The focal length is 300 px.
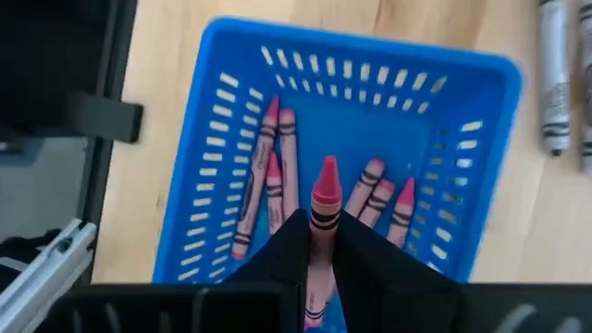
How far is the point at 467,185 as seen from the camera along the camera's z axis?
0.10m

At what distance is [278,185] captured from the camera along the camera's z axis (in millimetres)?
162

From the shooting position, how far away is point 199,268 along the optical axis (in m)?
0.15

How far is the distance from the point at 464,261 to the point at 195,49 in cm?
17.6

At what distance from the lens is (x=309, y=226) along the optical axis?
0.09 m

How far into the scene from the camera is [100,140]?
19.6 centimetres

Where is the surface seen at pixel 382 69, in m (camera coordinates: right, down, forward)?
(0.035, -0.038, 0.117)

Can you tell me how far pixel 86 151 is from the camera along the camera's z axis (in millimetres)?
198

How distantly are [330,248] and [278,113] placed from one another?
0.09 metres

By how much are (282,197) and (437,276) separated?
107 mm

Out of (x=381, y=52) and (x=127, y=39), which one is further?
(x=127, y=39)

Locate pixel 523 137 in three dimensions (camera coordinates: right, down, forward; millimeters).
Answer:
(109, -15, 141)

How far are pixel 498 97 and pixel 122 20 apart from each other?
214 mm

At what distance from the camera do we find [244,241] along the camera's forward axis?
167mm

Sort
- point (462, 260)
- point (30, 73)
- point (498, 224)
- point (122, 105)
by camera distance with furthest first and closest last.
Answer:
point (30, 73) > point (122, 105) > point (498, 224) > point (462, 260)

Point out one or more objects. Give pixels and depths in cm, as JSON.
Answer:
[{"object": "blue tray", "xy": [231, 56], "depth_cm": 12.7}, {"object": "pinkish-red crayon", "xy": [324, 209], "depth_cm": 8.7}]

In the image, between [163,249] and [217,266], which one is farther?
[217,266]

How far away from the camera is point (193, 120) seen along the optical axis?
0.394 feet
